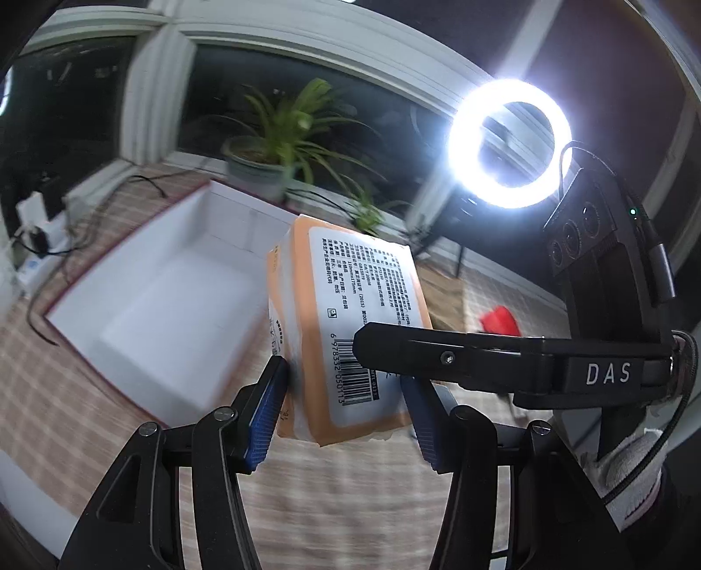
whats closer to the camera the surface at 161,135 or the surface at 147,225 The surface at 147,225
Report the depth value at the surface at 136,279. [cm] 25.9 centimeters
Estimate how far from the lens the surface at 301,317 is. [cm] 11.1 centimeters
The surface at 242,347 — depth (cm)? 30.1 centimeters
